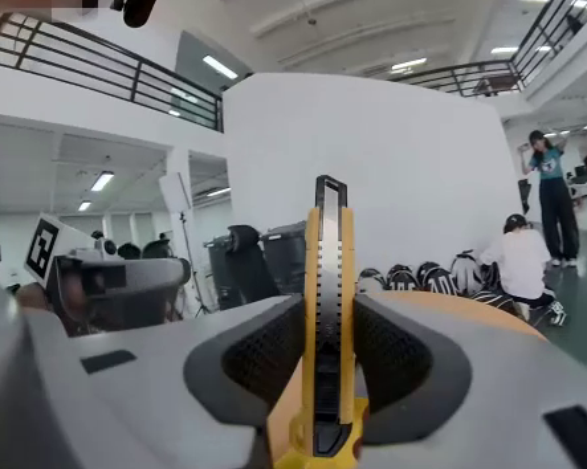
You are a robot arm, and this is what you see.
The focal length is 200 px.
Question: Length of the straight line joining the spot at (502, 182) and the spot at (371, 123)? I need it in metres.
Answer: 1.85

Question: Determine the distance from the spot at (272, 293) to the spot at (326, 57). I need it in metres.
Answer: 9.03

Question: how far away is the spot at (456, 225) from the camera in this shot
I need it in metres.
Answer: 1.88

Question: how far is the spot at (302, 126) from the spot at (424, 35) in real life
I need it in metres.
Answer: 7.27

